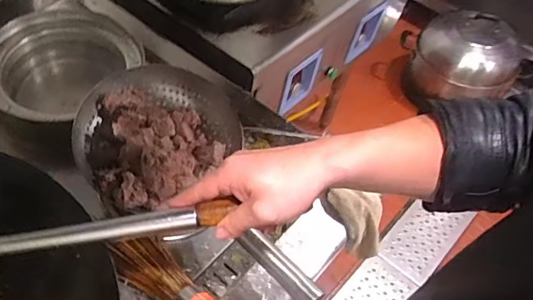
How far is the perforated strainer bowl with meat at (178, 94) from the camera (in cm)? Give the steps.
Endpoints: (72, 152), (237, 111)
Actual size ≈ 29.0 cm
Size in the image = √((237 − 72)² + (152 − 111)²) = 170 px
Focal length ≈ 470 px
Distance from the camera = focal length × actual size / size in the image = 470 × 29.0 / 170 = 80.2 cm
